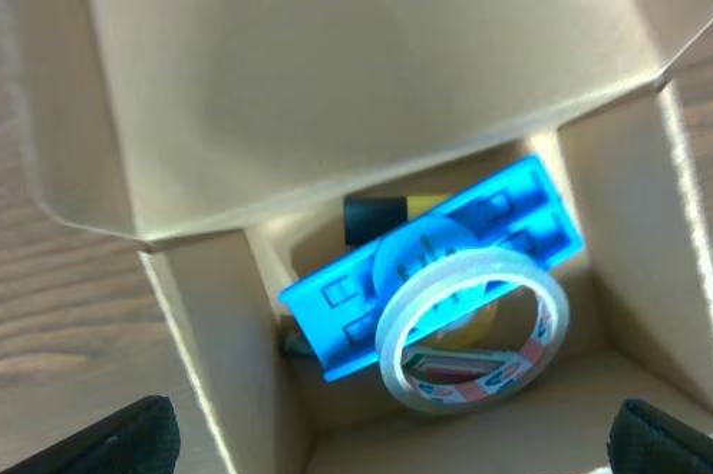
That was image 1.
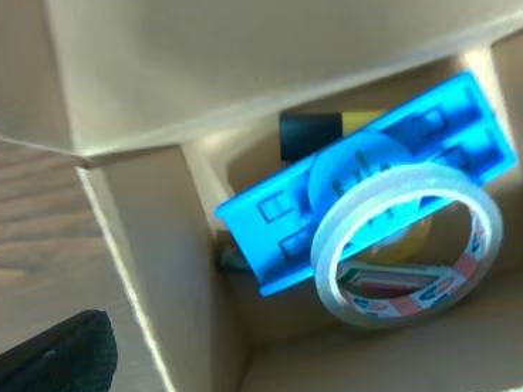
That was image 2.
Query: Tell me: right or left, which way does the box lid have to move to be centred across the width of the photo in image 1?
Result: Right
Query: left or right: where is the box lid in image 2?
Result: Left
